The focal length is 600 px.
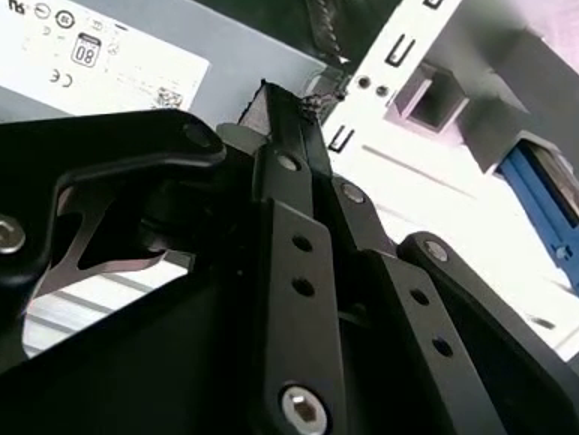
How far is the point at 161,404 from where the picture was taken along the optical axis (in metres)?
0.067

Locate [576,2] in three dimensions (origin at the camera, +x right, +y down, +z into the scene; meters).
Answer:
(0.169, -0.127, 0.353)

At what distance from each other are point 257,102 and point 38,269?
0.095 m

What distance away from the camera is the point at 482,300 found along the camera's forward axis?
0.111m

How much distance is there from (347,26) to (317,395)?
0.716ft

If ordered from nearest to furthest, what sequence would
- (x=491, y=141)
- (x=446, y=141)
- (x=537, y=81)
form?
(x=537, y=81) < (x=491, y=141) < (x=446, y=141)

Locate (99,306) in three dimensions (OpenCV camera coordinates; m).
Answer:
(-0.158, 0.074, 0.492)

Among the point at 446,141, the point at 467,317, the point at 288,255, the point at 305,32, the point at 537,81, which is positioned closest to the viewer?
the point at 288,255

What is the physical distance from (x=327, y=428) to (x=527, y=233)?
43.9cm

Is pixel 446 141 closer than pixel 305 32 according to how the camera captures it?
No

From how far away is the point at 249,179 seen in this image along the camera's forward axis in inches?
4.63

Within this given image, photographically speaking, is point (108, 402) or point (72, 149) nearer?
point (108, 402)

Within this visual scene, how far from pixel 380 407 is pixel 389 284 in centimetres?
2.1

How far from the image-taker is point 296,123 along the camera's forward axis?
147 millimetres

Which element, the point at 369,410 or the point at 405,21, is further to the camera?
the point at 405,21

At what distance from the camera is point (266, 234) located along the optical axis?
92 mm

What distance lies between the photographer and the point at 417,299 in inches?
3.92

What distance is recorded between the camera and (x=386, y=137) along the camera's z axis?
16.20 inches

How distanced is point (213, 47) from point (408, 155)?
244 millimetres

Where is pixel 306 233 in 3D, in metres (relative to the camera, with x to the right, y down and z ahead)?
(0.003, 0.002, 0.099)

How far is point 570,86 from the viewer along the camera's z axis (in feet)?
1.021

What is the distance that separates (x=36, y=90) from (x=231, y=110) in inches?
2.89

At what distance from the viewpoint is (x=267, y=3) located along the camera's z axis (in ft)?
0.767
